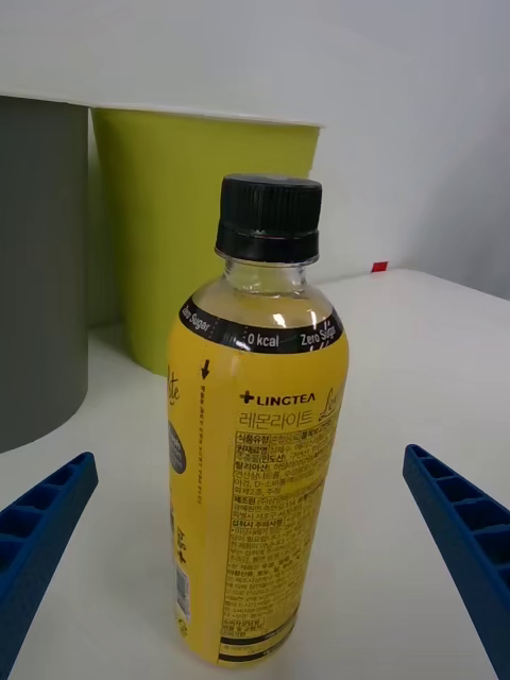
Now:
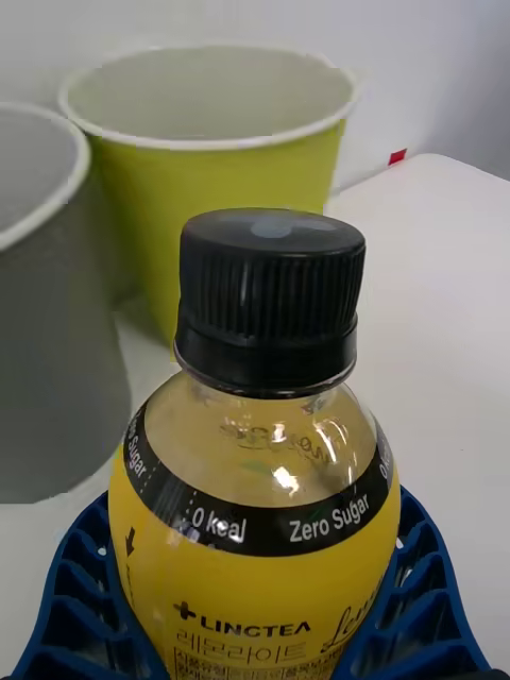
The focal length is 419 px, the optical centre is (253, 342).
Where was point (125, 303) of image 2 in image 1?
[107, 328]
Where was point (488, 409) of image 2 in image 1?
[464, 440]
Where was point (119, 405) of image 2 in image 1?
[72, 379]
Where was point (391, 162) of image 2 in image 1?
[374, 270]
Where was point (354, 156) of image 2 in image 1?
[339, 254]
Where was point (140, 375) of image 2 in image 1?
[103, 377]
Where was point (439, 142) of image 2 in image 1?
[417, 264]
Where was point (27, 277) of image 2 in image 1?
[14, 145]
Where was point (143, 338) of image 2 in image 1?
[116, 352]
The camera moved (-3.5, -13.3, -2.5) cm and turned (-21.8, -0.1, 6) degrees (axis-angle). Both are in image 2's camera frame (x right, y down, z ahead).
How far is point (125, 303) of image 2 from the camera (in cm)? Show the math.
Match in image 1: (107, 328)
Lens distortion: small
Corrected for the turn = (107, 328) rotated by (21.8, 0.1, -6) degrees = (86, 176)
Shift in y = 176 - 303 = -127 px
Pixels from centre = 176 - 342 = -166 px
Depth = (focal length · move down - pixels from centre · move ahead) / shift = (419 · (-13.3) - (-166) · (-2.5)) / (-127) = (-5572.7 - 415) / (-127) = -5987.7 / (-127) = 47.1 cm
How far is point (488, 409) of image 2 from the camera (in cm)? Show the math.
Match in image 1: (464, 440)
Lens distortion: small
Corrected for the turn = (464, 440) rotated by (21.8, 0.1, -6) degrees = (464, 256)
Shift in y = 256 - 409 = -153 px
Pixels from centre = 256 - 342 = -86 px
Depth = (focal length · move down - pixels from centre · move ahead) / shift = (419 · (-13.3) - (-86) · (-2.5)) / (-153) = (-5572.7 - 215) / (-153) = -5787.7 / (-153) = 37.8 cm
